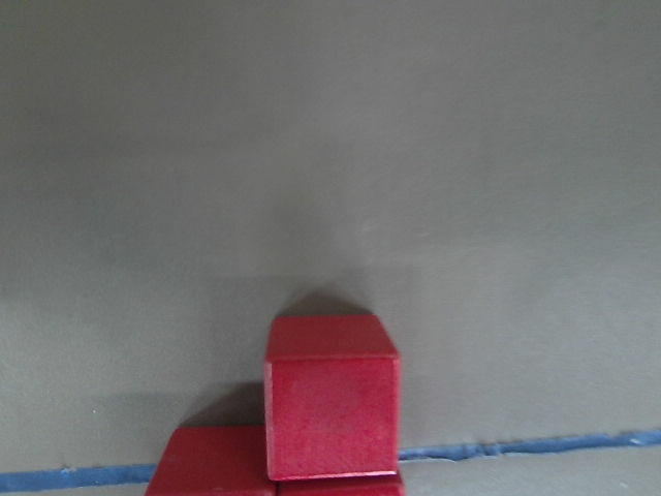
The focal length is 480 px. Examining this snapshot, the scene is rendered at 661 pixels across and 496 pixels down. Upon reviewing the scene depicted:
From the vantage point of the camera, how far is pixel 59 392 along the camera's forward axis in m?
0.22

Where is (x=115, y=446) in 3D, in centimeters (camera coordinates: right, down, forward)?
(-10.3, 9.4, 22.9)

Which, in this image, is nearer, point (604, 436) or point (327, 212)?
point (327, 212)

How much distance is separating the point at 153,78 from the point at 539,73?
168mm

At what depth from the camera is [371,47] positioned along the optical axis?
0.21 m

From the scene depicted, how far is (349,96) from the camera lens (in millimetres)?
209

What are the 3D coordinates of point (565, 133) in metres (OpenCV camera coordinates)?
(0.107, -0.053, 0.219)

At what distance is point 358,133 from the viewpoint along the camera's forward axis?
21.2cm

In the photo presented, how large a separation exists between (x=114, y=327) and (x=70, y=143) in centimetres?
8.3

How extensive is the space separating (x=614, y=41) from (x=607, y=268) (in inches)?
4.07

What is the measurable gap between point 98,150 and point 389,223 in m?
0.13

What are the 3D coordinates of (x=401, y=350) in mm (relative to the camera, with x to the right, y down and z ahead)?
(34, 48, 231)

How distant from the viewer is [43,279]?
0.698ft

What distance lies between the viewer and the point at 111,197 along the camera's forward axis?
0.21m

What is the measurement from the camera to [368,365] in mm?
172

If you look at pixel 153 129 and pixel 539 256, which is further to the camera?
pixel 539 256

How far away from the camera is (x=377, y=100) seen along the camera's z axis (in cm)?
21.1

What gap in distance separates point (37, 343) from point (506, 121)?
0.769 feet

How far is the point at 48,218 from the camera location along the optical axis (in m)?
0.21

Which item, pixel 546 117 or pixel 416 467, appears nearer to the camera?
pixel 546 117
